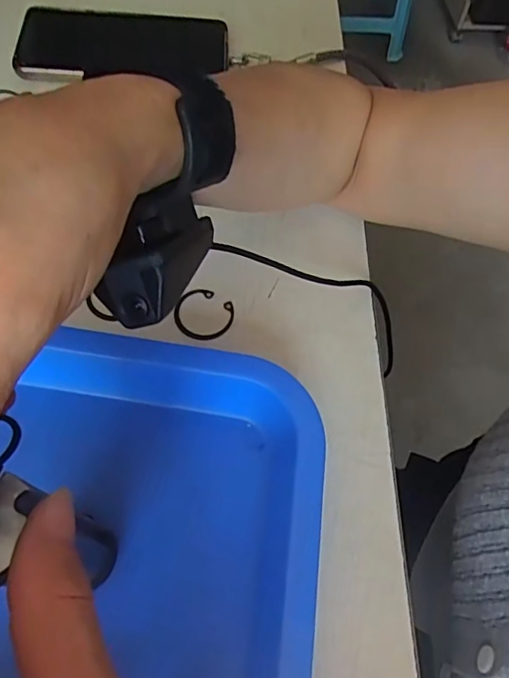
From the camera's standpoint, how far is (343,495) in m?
0.279

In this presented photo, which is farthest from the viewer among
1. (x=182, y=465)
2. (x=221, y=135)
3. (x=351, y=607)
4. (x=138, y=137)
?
(x=182, y=465)

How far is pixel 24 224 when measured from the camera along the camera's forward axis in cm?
12.4

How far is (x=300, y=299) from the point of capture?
1.098 ft

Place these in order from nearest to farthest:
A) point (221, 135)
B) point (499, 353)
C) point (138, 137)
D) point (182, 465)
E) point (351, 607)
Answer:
point (138, 137), point (221, 135), point (351, 607), point (182, 465), point (499, 353)

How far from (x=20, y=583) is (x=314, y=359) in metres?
0.220

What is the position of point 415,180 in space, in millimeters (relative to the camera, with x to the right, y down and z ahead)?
(91, -89, 299)

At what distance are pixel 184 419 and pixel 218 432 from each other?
0.065 feet

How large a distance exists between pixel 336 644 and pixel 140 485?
12.2 cm

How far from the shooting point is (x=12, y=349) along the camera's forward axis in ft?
0.413

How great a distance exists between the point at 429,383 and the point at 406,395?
0.062m

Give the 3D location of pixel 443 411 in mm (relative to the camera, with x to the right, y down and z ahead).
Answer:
(450, 173, 1255)

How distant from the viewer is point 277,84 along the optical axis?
0.809 ft

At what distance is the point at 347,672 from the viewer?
0.240 meters

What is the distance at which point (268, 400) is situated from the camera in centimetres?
27.2

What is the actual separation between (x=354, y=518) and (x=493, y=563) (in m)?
0.067

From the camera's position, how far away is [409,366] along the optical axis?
1.249 m

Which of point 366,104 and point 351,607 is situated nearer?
point 351,607

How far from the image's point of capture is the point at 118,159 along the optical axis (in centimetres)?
14.4

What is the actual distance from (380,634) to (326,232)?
236mm

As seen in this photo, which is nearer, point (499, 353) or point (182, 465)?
point (182, 465)

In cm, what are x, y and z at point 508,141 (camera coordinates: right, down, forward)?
(12.6, -9.8, 26.3)

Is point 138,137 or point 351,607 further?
point 351,607
